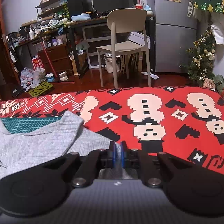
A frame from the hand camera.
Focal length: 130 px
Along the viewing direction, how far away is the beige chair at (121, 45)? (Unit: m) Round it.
Approx. 1.04 meters.

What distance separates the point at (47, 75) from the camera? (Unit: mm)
Approx. 1674 millimeters.

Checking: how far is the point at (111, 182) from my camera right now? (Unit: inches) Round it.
Approx. 2 inches.

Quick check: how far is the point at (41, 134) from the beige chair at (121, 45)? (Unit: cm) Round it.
Approx. 108 centimeters.

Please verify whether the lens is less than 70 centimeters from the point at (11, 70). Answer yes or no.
No.

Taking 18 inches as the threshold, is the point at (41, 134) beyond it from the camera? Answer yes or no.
No.

